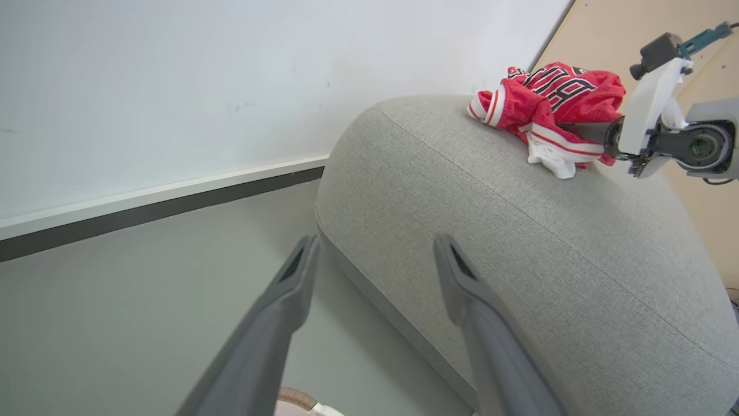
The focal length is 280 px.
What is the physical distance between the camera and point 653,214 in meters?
0.340

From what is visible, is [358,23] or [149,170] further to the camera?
[358,23]

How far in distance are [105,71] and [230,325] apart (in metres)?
0.377

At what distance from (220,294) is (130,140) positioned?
0.882ft

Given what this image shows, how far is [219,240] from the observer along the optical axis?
0.527 m

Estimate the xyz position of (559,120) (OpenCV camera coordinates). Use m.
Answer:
(0.236, -0.125, 0.344)

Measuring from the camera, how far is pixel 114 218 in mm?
449

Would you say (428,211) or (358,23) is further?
(358,23)

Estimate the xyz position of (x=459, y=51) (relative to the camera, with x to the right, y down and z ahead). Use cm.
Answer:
(27.6, -52.5, 86.0)

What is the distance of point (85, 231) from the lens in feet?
1.402

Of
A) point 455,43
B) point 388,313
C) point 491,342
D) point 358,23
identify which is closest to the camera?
point 491,342

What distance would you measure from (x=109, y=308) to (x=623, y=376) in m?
0.622

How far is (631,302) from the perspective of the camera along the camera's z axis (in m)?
0.258

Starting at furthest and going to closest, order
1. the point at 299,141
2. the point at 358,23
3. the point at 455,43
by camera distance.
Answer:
the point at 455,43 → the point at 299,141 → the point at 358,23

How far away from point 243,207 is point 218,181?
0.084m

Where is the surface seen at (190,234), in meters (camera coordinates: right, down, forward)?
(-0.334, 0.025, 0.514)

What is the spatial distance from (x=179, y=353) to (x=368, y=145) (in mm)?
382

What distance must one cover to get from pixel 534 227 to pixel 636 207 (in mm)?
165

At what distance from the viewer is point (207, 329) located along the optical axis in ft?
1.336

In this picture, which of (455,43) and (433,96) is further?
(455,43)

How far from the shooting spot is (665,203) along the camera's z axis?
37.9 centimetres

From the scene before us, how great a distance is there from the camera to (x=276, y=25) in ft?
1.453

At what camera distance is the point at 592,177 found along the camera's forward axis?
353mm
